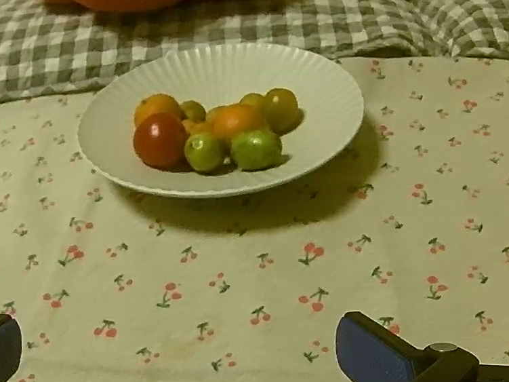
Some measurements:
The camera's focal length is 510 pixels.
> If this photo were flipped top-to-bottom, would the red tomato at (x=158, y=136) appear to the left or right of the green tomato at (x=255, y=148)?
Left
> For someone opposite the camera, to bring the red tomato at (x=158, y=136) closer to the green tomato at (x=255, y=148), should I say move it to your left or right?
Left
